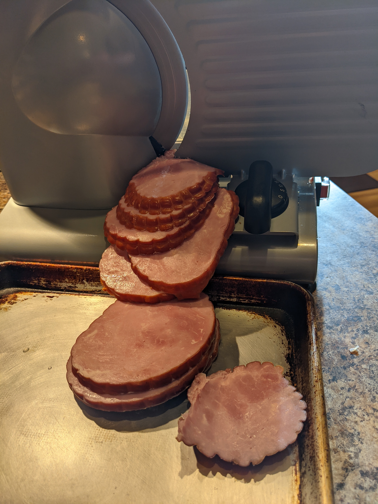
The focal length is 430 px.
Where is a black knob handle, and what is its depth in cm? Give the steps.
Location: (258, 198)
Endpoints: (256, 234), (261, 161)
Apparent span = sqrt((261 - 256)^2 + (234 - 161)^2) = 73 px
Real span ≈ 6.3 cm
Distance = focal length * real span / apparent span = 430 * 6.3 / 73 = 37.1 cm
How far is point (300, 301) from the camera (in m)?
0.365
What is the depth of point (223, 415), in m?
0.304
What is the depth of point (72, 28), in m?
0.339
